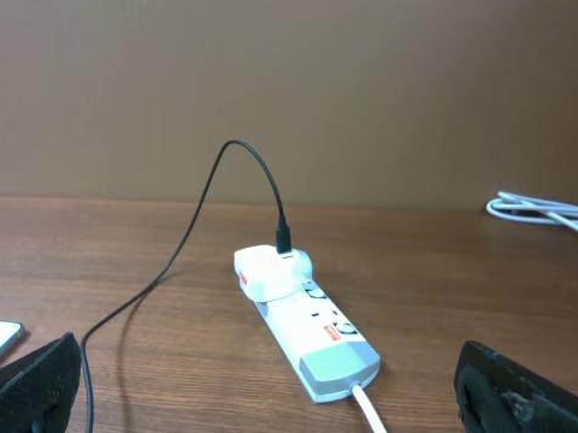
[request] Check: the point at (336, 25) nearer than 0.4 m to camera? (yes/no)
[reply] no
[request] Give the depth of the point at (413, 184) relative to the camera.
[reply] 0.634 m
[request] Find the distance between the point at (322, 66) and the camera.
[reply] 0.557 m
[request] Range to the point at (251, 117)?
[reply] 0.590 m
